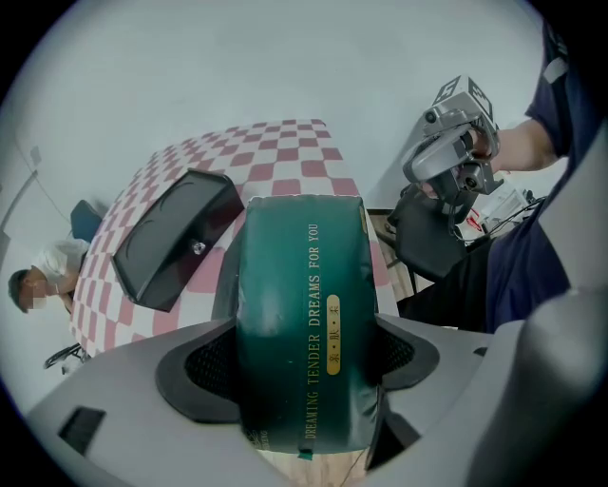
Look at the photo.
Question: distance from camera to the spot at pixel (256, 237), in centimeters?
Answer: Maybe 9.0 centimeters.

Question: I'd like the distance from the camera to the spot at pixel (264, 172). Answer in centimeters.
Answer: The spot at pixel (264, 172) sits about 34.3 centimeters away.

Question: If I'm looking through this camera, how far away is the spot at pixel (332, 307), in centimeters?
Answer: Roughly 7.4 centimeters from the viewpoint.

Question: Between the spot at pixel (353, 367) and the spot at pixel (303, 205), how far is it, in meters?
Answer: I'd say 0.104 meters.

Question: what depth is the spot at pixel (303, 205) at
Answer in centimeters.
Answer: Maybe 9.7 centimeters.

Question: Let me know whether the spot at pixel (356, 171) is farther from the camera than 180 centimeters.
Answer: No

